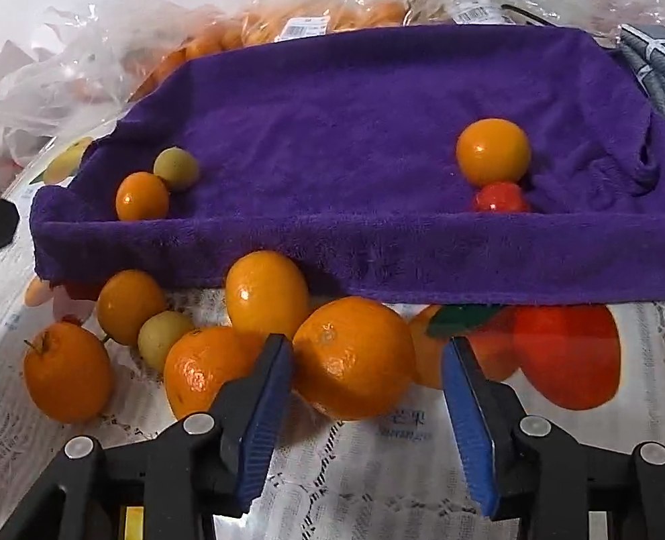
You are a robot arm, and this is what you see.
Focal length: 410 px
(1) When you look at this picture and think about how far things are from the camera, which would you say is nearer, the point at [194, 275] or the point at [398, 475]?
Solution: point at [398, 475]
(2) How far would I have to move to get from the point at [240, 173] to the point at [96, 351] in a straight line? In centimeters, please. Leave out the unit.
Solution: 13.0
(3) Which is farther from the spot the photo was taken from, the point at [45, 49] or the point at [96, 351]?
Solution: point at [45, 49]
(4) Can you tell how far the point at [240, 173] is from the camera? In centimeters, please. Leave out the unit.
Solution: 23.4
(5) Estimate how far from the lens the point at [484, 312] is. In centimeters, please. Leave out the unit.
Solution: 14.8
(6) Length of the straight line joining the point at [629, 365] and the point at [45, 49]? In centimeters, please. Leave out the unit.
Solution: 85.3
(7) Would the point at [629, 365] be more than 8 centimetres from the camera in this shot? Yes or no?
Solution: Yes.
